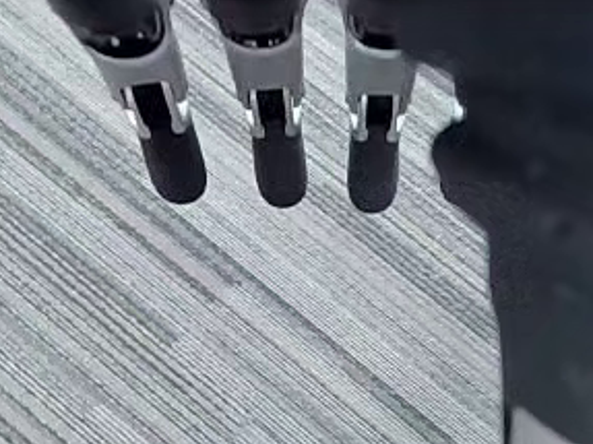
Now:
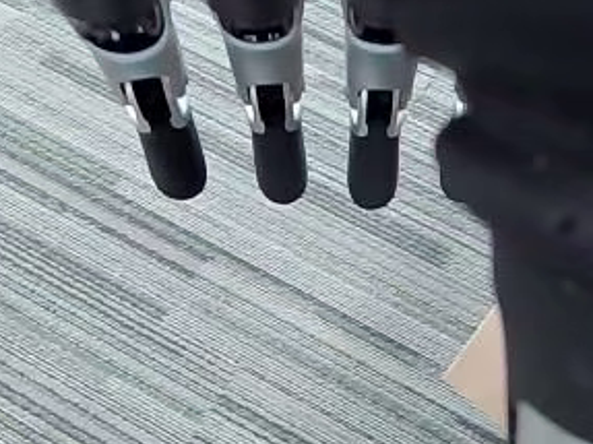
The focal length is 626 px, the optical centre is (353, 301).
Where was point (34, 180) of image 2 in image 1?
[49, 152]
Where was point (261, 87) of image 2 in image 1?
on the gripper
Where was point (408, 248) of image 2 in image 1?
[453, 312]
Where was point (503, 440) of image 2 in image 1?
out of view
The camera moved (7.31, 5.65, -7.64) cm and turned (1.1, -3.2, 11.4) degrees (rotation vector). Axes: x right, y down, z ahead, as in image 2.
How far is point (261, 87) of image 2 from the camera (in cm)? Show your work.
Match in image 1: it moves with the camera, so can't triangulate
Estimated depth ~ 17.3 cm
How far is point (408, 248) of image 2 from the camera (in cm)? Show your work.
Match in image 1: (453, 312)
Lens distortion: small
With the camera's turn undone = (453, 312) rotated by (-1.1, 3.2, -11.4) degrees = (490, 300)
Disparity in x = 490 - 408 = 82 px
Pixels from centre = 490 - 353 = 137 px
Depth = (focal length * move right - pixels from centre * move ahead) / disparity = (626 * 7.31 - 137 * (-7.64)) / 82 = (4576.06 - (-1046.68)) / 82 = 5622.74 / 82 = 68.6 cm
